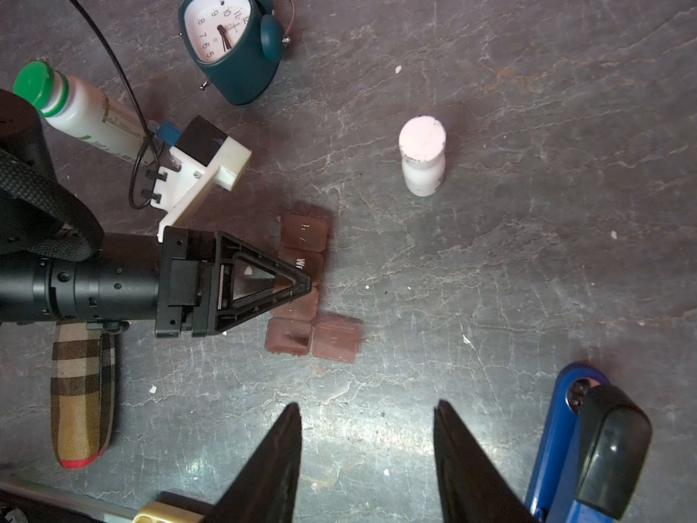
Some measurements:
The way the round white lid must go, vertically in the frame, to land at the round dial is up.
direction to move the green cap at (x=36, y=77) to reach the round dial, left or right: right
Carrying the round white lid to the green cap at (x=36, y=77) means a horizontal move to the left in the frame.
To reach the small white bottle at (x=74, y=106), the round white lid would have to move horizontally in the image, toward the left.
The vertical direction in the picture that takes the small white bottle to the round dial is up.
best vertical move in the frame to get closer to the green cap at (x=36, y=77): up
